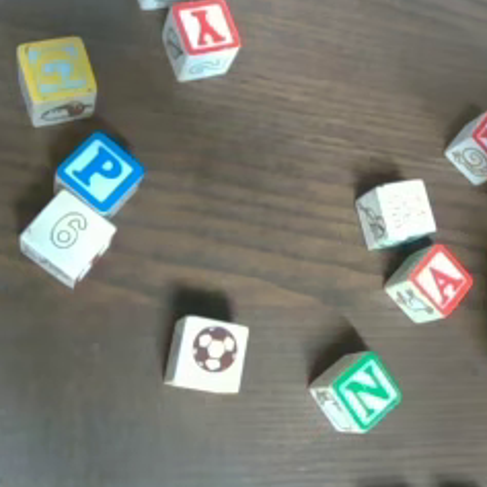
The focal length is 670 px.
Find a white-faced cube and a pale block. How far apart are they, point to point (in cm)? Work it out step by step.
White-faced cube: pixel (68, 233), depth ≈ 29.4 cm
Pale block: pixel (210, 342), depth ≈ 30.5 cm
Gap in the image plane ≈ 7.9 cm
Depth gap = 30.5 − 29.4 = 1.1 cm
Total distance = √(gap in the image plane² + depth gap²) = √(7.9² + 1.1²) = 8.0 cm
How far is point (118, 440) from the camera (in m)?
0.308
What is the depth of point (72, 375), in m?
0.308
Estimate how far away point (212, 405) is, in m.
0.328
